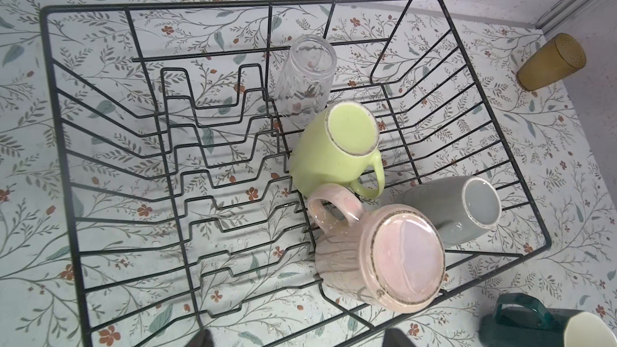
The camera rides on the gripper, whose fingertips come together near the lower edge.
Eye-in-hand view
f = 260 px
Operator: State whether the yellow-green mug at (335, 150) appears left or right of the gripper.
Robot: Right.
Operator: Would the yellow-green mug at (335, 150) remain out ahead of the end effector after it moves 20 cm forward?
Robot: Nope.
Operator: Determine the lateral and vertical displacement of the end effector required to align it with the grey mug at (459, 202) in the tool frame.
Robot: Right by 16.3 cm, then down by 3.3 cm.
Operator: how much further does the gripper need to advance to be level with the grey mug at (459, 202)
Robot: 16.7 cm.
